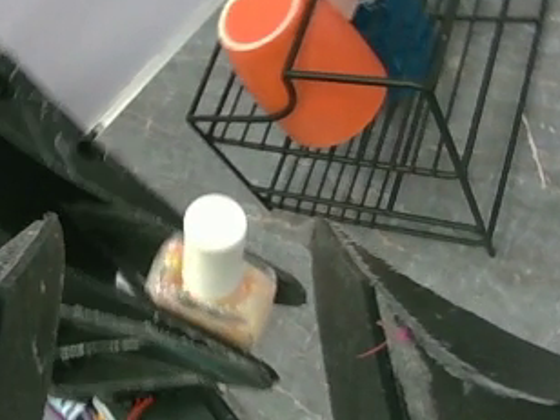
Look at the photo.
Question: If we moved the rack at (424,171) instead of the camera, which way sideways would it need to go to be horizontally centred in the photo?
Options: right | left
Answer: left

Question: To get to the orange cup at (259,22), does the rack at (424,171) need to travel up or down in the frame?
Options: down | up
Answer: up

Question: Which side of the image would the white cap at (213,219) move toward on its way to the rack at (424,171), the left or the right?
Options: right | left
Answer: right

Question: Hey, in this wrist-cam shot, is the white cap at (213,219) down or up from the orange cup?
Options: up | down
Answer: down

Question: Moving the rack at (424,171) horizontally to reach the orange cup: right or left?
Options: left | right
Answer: left

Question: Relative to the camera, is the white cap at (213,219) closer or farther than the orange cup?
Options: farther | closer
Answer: closer

